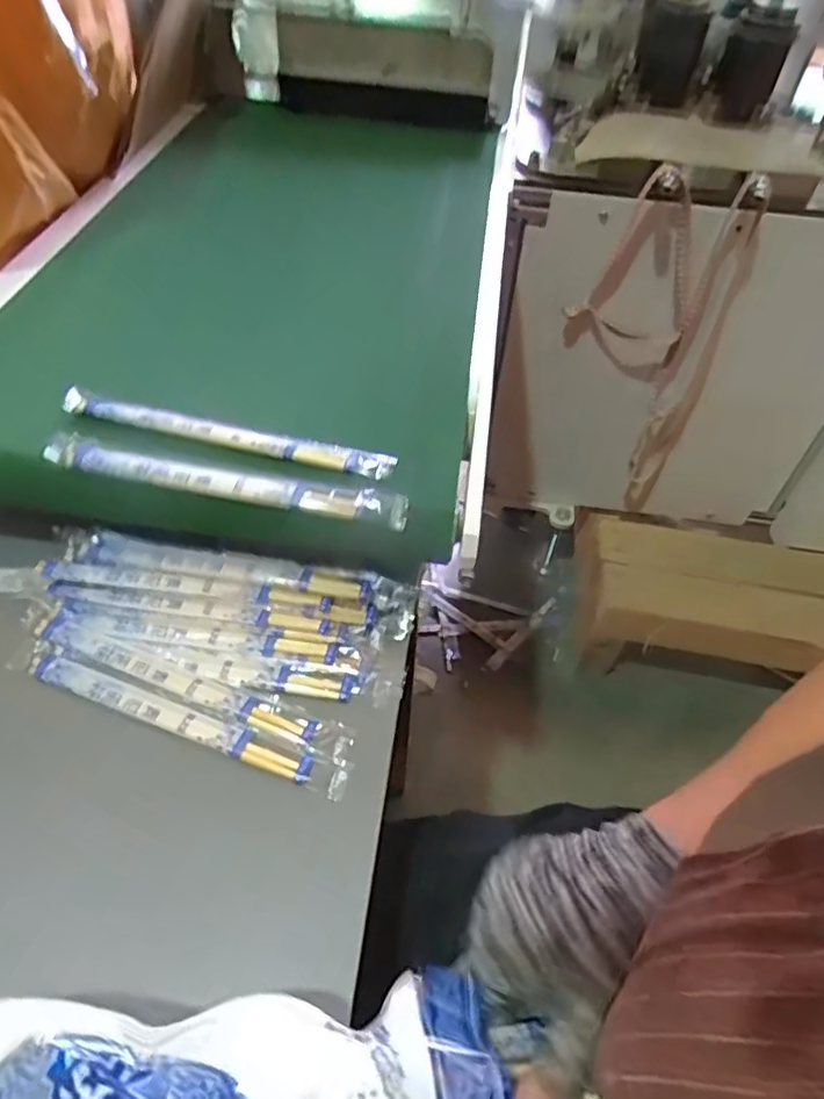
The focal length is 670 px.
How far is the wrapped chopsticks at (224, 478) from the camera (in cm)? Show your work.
Edge pixels: (43, 448), (407, 516)
Physical size: about 23.2 cm
Size in pixels = sqrt((407 - 43)^2 + (516 - 448)^2) = 370 px
Distance = focal length * physical size / size in pixels = 670 * 23.2 / 370 = 42.0 cm
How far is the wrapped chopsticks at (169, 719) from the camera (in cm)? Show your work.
Edge pixels: (30, 657), (348, 783)
Physical size: about 20.9 cm
Size in pixels = sqrt((348 - 30)^2 + (783 - 657)^2) = 342 px
Distance = focal length * physical size / size in pixels = 670 * 20.9 / 342 = 40.9 cm
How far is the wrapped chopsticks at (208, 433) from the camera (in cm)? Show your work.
Edge pixels: (63, 399), (393, 470)
Physical size: about 22.3 cm
Size in pixels = sqrt((393 - 63)^2 + (470 - 399)^2) = 338 px
Distance = focal length * physical size / size in pixels = 670 * 22.3 / 338 = 44.2 cm
